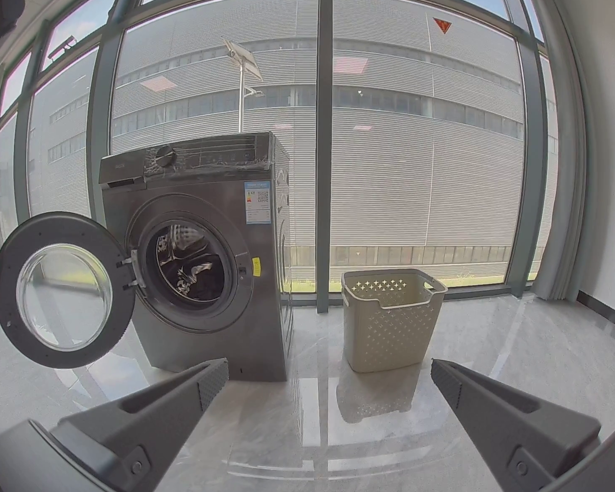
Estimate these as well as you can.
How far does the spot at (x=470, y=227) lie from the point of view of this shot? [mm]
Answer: 1179 millimeters
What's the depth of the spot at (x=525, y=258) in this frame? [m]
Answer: 1.109 meters
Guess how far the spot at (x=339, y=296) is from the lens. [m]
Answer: 1.279 meters
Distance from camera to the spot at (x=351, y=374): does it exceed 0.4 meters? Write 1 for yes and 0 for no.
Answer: 1
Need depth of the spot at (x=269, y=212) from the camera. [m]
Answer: 0.553 meters
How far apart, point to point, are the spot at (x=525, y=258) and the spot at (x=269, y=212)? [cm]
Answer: 174.1 centimeters
